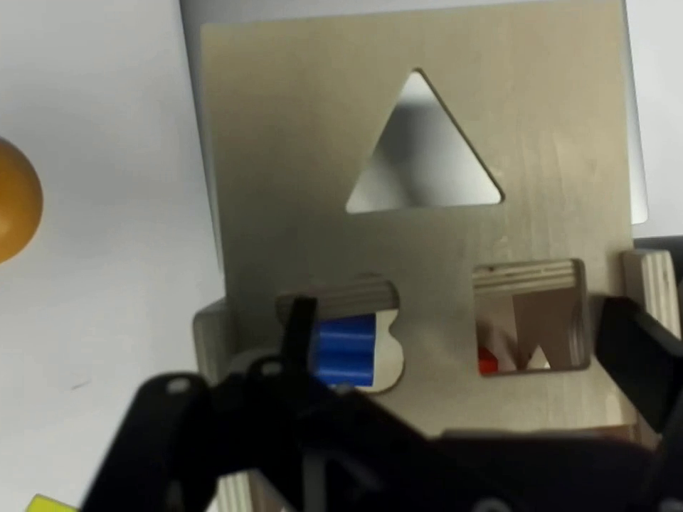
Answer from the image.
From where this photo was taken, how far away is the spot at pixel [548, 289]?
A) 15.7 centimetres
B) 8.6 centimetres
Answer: A
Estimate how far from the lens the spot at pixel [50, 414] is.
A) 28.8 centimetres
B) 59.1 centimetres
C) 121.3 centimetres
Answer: A
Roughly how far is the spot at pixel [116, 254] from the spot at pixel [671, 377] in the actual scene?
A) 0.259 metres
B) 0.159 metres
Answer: A
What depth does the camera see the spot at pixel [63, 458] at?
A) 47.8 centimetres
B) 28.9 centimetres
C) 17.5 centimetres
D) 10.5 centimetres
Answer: B
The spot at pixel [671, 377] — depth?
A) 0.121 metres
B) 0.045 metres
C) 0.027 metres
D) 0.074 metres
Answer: A
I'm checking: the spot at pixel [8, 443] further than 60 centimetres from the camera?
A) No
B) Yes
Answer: A
